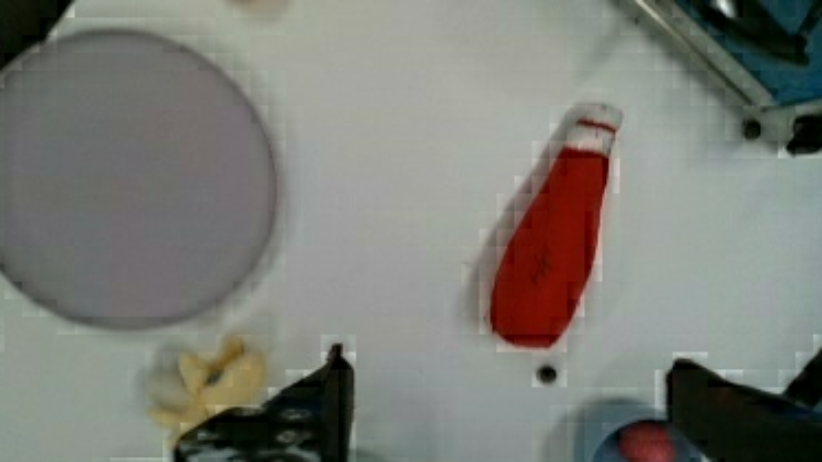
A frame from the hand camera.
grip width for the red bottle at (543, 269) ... 54 millimetres
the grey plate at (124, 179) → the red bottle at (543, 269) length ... 332 millimetres
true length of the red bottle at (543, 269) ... 201 millimetres
